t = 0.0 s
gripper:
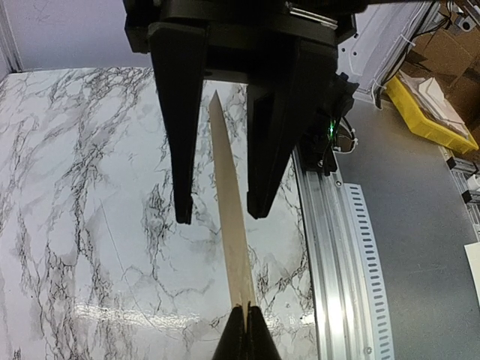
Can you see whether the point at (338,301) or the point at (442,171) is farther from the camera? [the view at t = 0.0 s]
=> point at (442,171)
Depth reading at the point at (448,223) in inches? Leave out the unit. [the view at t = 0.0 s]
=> 17.1
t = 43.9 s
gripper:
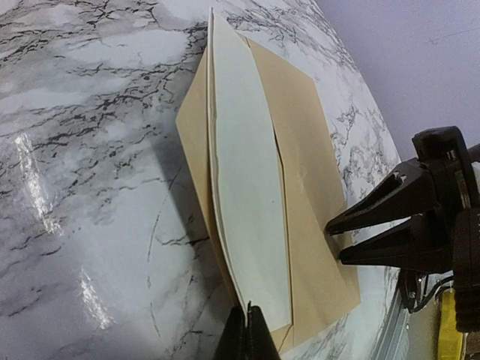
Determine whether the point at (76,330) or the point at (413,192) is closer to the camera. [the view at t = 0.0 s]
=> point at (76,330)
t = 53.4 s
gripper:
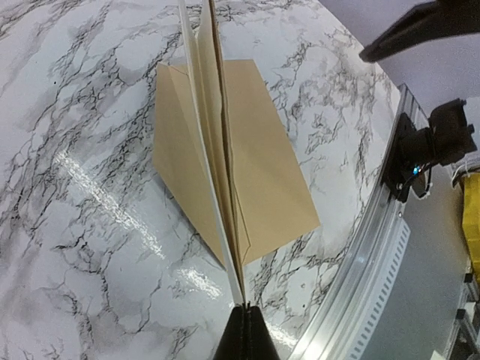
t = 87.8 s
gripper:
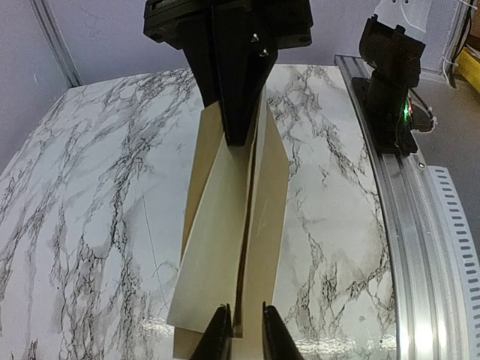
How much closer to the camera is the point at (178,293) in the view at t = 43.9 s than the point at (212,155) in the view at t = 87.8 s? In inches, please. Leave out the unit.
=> 1.3
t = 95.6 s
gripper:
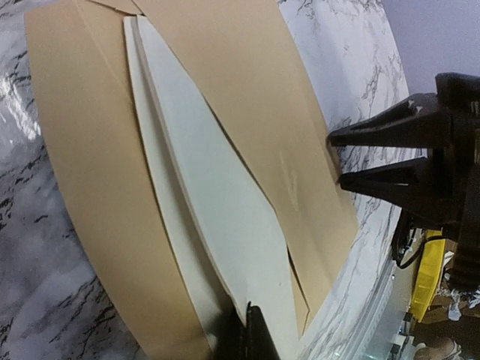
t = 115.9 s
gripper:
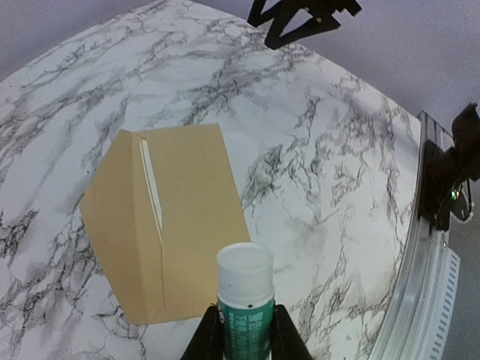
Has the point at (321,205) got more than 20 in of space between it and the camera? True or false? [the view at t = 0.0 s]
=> false
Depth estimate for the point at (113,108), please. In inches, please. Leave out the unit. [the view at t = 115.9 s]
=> 12.0
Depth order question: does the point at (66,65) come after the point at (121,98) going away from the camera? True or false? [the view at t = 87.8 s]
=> true
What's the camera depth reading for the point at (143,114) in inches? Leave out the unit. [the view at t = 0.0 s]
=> 16.3
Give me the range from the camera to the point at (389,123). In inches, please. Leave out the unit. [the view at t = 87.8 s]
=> 13.0
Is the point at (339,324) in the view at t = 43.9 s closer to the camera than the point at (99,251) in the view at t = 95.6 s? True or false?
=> false
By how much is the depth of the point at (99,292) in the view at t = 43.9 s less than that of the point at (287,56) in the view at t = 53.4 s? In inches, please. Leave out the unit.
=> 9.8
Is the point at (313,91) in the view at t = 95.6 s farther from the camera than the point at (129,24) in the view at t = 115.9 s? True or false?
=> false
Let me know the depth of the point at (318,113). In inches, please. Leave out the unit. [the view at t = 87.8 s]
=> 14.5
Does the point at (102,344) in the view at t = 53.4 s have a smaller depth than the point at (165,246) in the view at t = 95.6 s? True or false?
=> false
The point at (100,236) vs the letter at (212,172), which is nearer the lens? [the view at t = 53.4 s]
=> letter at (212,172)
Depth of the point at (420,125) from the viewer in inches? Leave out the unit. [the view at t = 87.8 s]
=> 13.5
